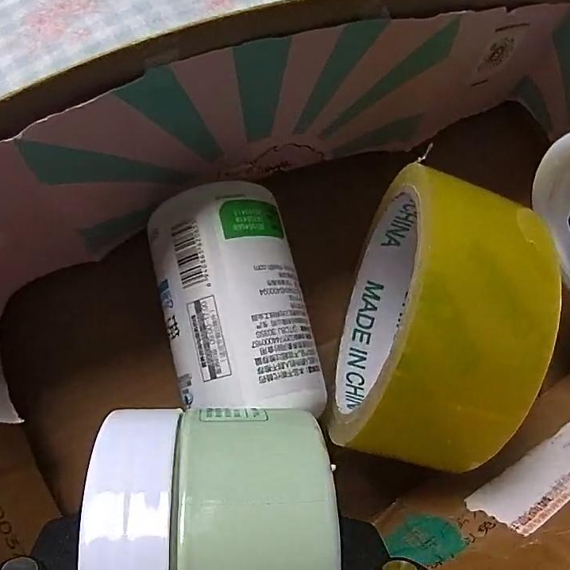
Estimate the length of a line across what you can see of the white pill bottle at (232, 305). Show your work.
Real size ≈ 4.6 cm
Edge pixels: (166, 320), (301, 291)
Apparent size = √((301 - 166)² + (320 - 291)²) = 138 px
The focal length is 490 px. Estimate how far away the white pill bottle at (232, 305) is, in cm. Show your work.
Depth = focal length · real size / apparent size = 490 · 4.6 / 138 = 16.3 cm
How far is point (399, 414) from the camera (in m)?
0.119
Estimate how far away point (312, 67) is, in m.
0.136
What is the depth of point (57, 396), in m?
0.190
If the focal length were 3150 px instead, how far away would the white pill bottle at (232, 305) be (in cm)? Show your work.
Depth = focal length · real size / apparent size = 3150 · 4.6 / 138 = 105.0 cm
